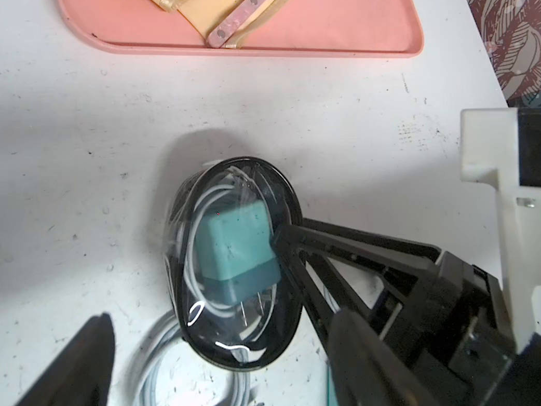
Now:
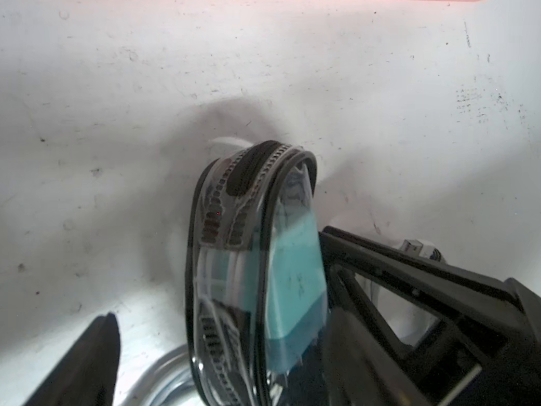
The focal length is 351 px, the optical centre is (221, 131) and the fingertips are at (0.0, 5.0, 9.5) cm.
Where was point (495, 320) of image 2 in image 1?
[409, 266]
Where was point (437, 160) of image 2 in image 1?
[384, 179]
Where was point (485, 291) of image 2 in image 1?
[407, 250]
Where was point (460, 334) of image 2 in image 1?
[387, 284]
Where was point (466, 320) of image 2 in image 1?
[390, 271]
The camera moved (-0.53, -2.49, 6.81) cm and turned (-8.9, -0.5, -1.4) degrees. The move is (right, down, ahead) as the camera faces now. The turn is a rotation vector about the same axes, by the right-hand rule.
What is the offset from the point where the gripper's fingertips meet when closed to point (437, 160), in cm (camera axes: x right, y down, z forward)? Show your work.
In image 1: (384, 179)
Lens distortion: small
With the camera's turn undone = (384, 179) rotated by (8.9, 0.5, 1.4) degrees = (386, 128)
Shift in x = 386 - 437 = -51 px
Pixels from centre = 386 - 221 = 165 px
Depth = (focal length · move right - pixels from centre · move ahead) / shift = (351 · (-0.53) - 165 · 6.81) / (-51) = (-186.03 - 1123.65) / (-51) = -1309.68 / (-51) = 25.7 cm
Right of the camera = (x - centre x) · depth / focal length = (437 - 221) · 25.7 / 351 = 15.8 cm
Down from the camera = (y - centre y) · depth / focal length = (160 - 131) · 25.7 / 351 = 2.1 cm
From the fingertips = (right, down, depth) - fingertips = (15.8, 2.1, 25.7) - (0.0, 5.0, 9.5) = (15.8, -2.9, 16.2) cm
Would closing now pinch that exact spot? no
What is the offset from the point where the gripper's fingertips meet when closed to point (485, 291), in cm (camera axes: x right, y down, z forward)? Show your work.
In image 1: (407, 250)
Lens distortion: small
With the camera's turn undone = (407, 250) rotated by (8.9, 0.5, 1.4) degrees = (401, 197)
Shift in y = 197 - 291 = -94 px
Pixels from centre = 197 - 131 = 66 px
Depth = (focal length · move down - pixels from centre · move ahead) / shift = (351 · (-2.49) - 66 · 6.81) / (-94) = (-873.99 - 449.46) / (-94) = -1323.45 / (-94) = 14.1 cm
Right of the camera ≈ 10.6 cm
Down from the camera ≈ 6.0 cm
From the fingertips = (right, down, depth) - fingertips = (10.6, 6.0, 14.1) - (0.0, 5.0, 9.5) = (10.6, 1.0, 4.6) cm
Would closing now pinch that exact spot? no
